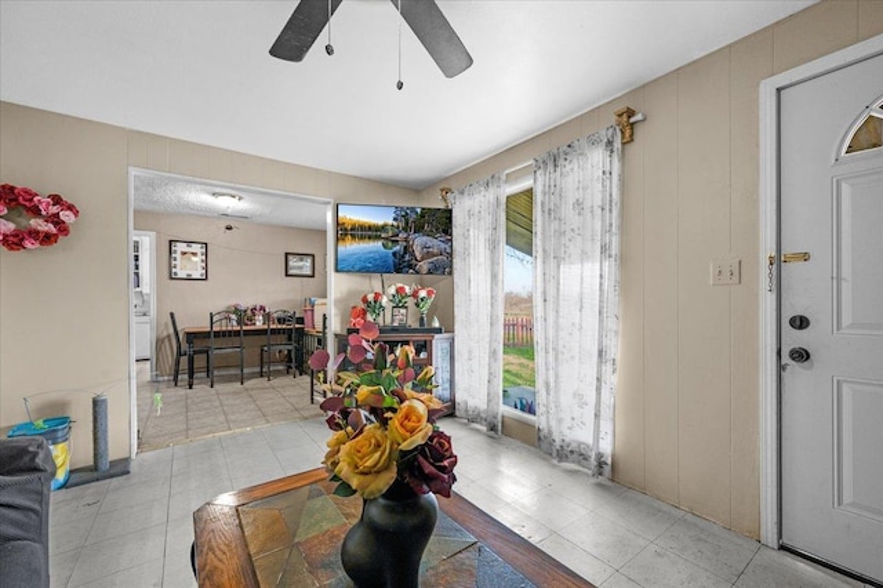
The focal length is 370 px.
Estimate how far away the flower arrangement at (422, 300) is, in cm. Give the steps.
Opposite edges: (423, 287), (423, 314)
Physical span: about 26.5 cm
Apparent span = 314 - 287 = 27 px
Distance = focal length * physical span / apparent span = 370 * 26.5 / 27 = 363.1 cm
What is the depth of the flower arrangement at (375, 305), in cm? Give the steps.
Opposite edges: (377, 291), (377, 322)
Physical span: about 30.1 cm
Apparent span = 322 - 291 = 31 px
Distance = focal length * physical span / apparent span = 370 * 30.1 / 31 = 359.3 cm
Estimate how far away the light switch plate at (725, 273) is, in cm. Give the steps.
Opposite edges: (710, 272), (741, 272)
Physical span: about 15.3 cm
Apparent span = 741 - 710 = 31 px
Distance = focal length * physical span / apparent span = 370 * 15.3 / 31 = 182.6 cm
